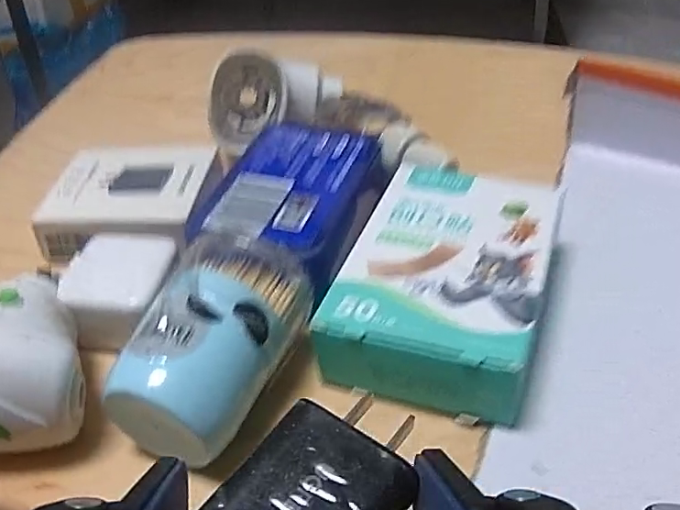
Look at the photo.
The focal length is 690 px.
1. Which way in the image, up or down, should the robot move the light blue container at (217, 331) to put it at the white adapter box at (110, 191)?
up
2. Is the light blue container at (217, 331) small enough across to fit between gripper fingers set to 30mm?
no
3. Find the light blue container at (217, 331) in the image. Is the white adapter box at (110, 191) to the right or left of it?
left
